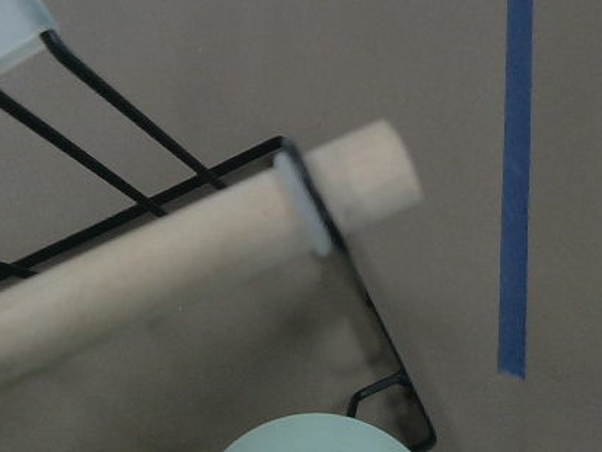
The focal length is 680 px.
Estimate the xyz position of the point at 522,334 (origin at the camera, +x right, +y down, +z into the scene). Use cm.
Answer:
(8.4, 4.1, 26.6)

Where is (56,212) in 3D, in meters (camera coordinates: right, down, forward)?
(-0.107, -0.006, 0.289)

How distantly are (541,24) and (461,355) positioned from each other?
14.0cm

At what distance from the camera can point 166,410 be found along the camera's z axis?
0.886 feet

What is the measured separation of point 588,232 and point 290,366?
127 mm

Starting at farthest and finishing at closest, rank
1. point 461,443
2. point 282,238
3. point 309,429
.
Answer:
point 461,443, point 309,429, point 282,238

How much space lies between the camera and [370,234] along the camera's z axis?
0.277 meters

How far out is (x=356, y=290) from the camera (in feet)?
0.897

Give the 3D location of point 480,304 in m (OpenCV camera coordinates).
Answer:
(0.069, 0.030, 0.269)

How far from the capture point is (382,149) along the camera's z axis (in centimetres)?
9.9

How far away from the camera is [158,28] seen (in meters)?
0.300

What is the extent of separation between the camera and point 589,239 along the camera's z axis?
26.9 cm

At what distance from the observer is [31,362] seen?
0.100m

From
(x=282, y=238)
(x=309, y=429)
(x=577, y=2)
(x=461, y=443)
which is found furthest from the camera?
(x=577, y=2)

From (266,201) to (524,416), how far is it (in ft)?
0.651

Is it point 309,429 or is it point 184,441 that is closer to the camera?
point 309,429

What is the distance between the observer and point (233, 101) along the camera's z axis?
0.957ft

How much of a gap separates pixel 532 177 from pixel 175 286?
0.210 m

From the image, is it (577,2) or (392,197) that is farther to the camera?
(577,2)

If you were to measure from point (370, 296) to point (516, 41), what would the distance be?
122 mm

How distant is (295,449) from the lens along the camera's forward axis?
15.4 centimetres

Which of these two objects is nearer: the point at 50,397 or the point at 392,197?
the point at 392,197

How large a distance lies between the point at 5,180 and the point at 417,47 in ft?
0.620
